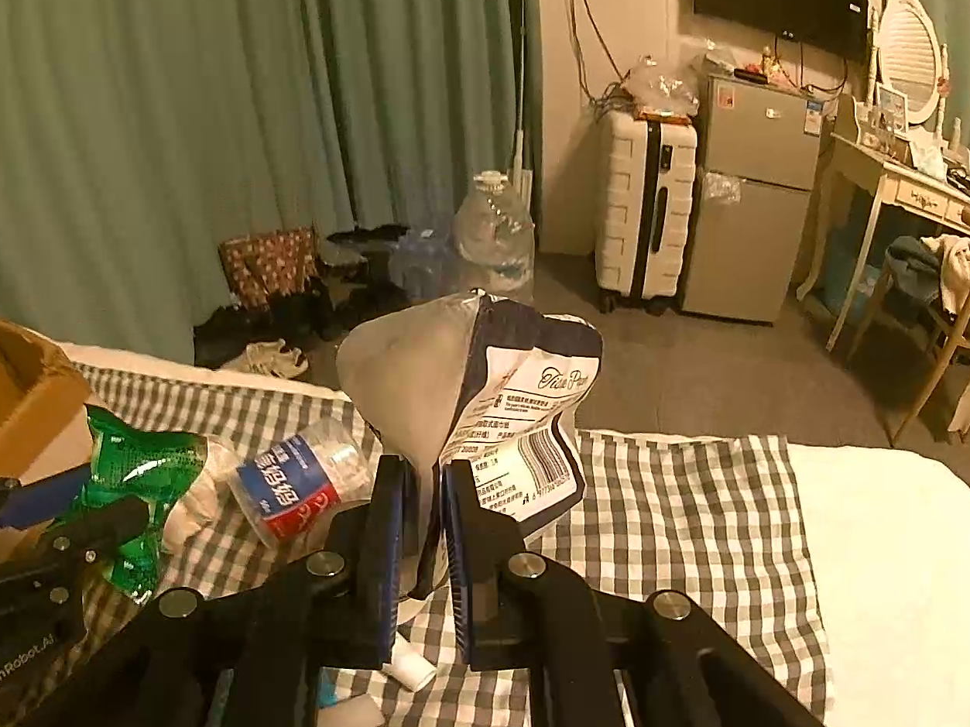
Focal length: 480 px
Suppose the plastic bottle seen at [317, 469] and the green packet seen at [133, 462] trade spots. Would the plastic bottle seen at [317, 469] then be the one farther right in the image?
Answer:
no
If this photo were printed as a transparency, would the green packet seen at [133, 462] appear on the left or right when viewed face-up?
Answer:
left
